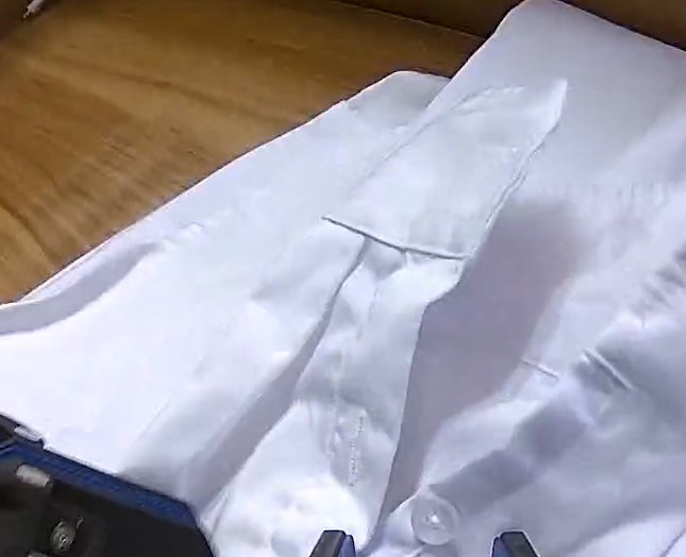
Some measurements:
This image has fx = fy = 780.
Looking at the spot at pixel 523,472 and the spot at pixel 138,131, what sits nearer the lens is the spot at pixel 523,472.
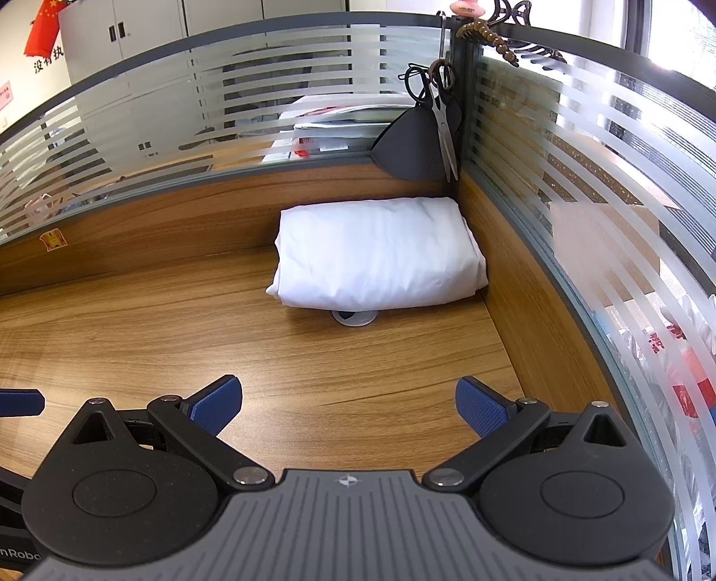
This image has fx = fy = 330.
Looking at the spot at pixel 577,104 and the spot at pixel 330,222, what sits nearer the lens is the spot at pixel 577,104.
